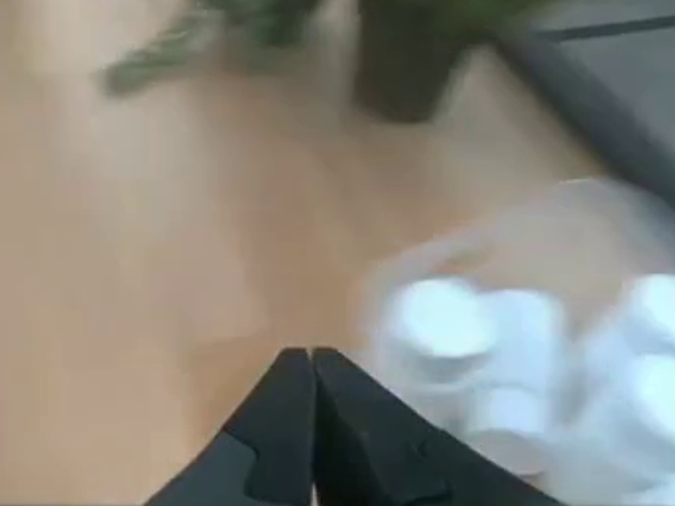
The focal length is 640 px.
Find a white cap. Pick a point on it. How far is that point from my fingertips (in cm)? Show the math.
Where the fingertips would meet: pixel (306, 391), depth ≈ 10.9 cm
White cap: pixel (508, 420), depth ≈ 24.5 cm
Forward = object depth - fingertip depth = 24.5 - 10.9 = 13.6 cm
Right of the fingertips ≈ 9.1 cm
Down from the fingertips ≈ 3.5 cm
Distance = √(forward² + right² + down²) = √(13.6² + 9.1² + 3.5²) = 16.7 cm
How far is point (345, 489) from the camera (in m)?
0.078
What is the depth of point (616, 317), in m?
0.249
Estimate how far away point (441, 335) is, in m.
0.227
